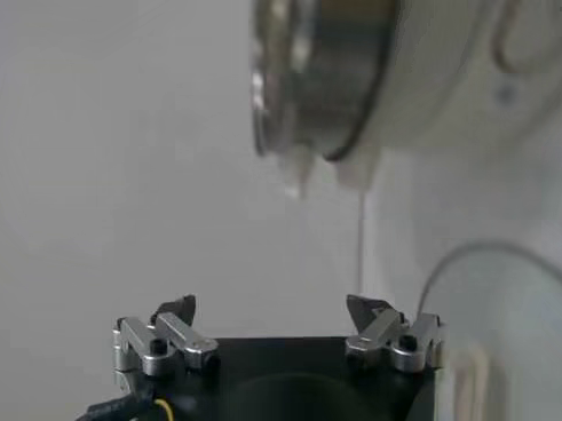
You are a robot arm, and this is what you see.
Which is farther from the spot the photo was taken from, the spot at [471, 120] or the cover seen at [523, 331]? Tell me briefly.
Probably the spot at [471, 120].
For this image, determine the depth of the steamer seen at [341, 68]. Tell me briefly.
The steamer seen at [341, 68] sits about 9.6 inches away.
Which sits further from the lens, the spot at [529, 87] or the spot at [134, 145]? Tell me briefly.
I think the spot at [134, 145].
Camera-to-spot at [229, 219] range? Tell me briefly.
I'd estimate 26.1 inches.
